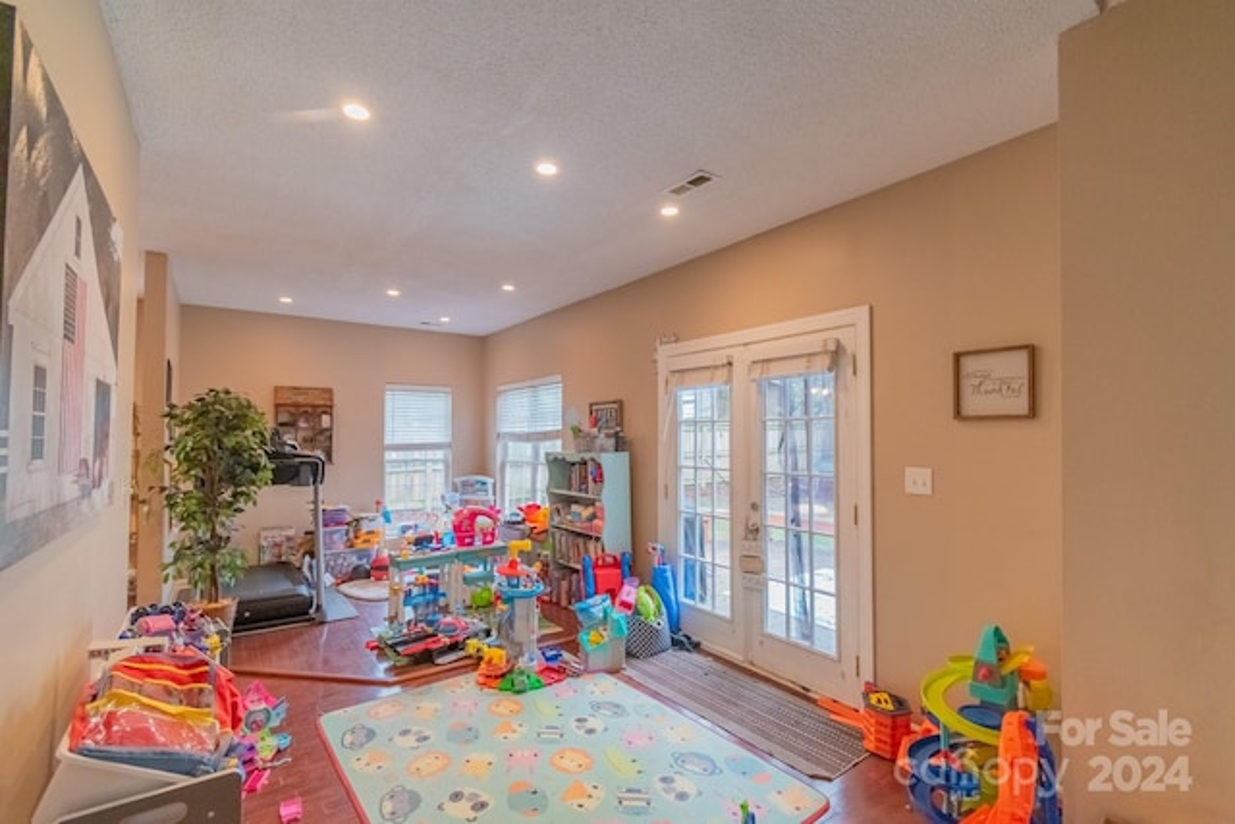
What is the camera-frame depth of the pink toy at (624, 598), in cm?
407.0
